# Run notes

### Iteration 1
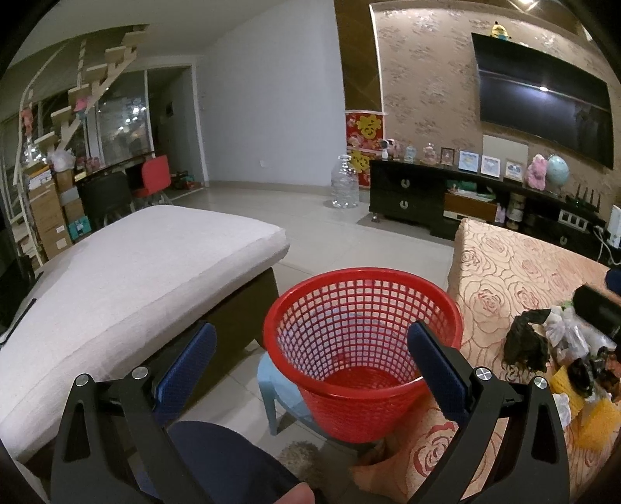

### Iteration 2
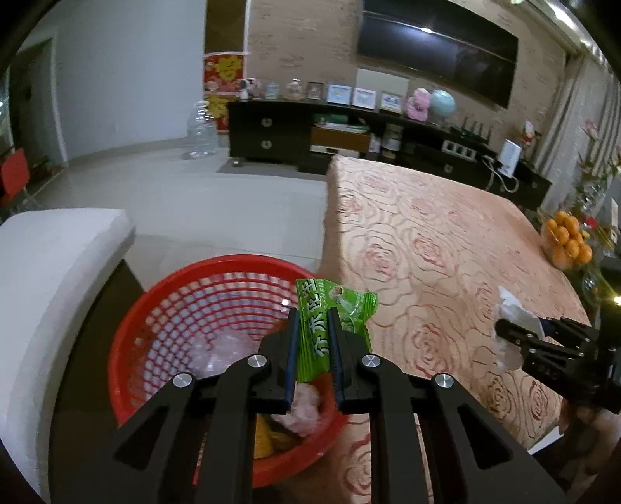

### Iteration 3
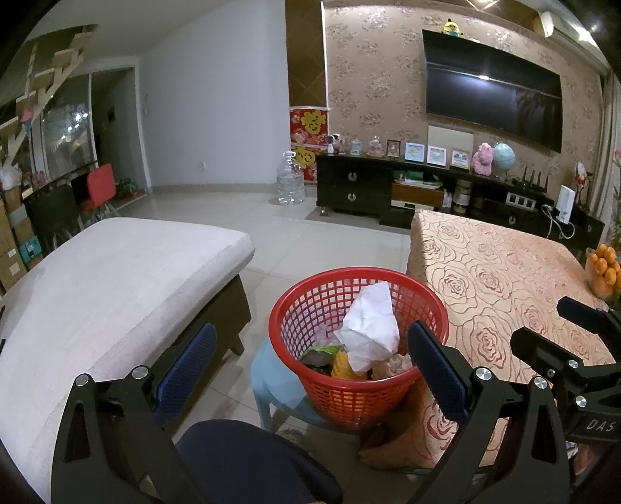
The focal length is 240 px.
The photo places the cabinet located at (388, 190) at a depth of 145.3 cm.
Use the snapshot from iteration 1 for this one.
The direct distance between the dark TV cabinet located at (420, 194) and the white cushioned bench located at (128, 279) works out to 150.0 cm.
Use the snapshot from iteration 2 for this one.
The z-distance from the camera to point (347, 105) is 115.0 cm.
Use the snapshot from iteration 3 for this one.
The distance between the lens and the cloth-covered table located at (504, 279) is 39.9 cm.
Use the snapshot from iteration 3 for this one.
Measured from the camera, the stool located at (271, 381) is 37.2 cm away.
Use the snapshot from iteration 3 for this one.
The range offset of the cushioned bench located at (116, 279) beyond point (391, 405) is 13.8 cm.
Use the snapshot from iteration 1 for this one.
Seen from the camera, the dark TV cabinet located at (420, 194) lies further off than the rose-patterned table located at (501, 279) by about 98.7 cm.
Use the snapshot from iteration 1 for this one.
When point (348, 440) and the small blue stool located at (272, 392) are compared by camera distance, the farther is the small blue stool located at (272, 392).
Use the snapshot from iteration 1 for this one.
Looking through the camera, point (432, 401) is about 20.1 cm away.
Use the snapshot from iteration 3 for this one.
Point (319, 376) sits 19.3 cm from the camera.
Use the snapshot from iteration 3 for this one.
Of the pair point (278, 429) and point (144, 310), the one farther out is point (278, 429).
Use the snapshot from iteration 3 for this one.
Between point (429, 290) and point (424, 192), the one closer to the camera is point (429, 290).
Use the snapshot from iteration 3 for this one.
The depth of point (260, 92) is 175.9 cm.
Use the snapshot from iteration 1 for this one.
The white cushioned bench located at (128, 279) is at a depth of 38.7 cm.
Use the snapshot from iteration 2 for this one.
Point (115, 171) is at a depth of 143.4 cm.
